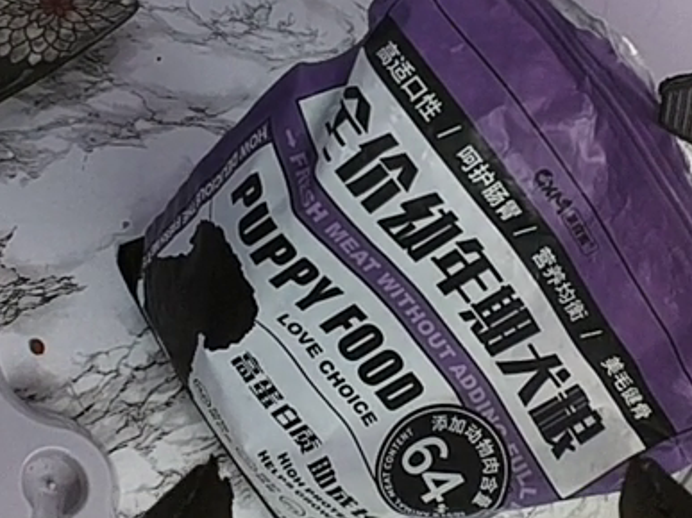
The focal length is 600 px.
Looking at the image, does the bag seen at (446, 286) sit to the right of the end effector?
yes
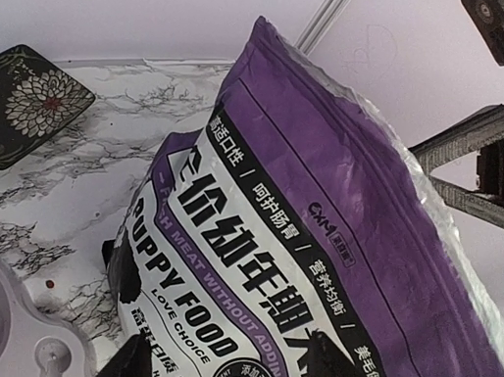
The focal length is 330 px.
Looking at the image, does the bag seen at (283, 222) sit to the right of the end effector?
yes
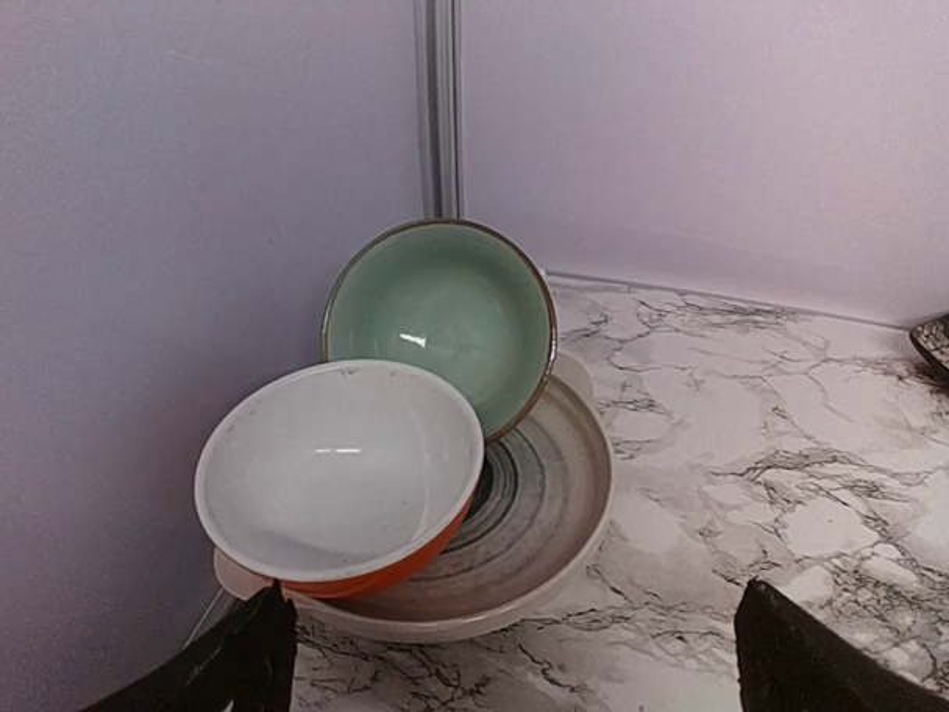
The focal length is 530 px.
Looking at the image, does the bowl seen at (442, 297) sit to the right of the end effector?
no
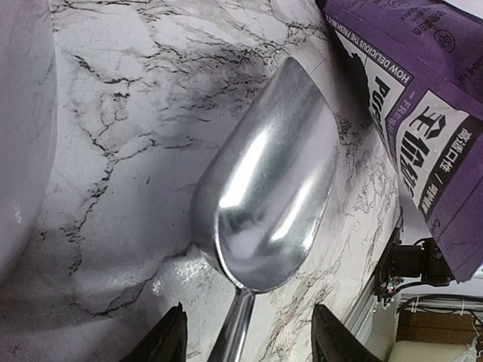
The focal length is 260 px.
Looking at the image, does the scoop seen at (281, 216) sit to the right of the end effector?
yes
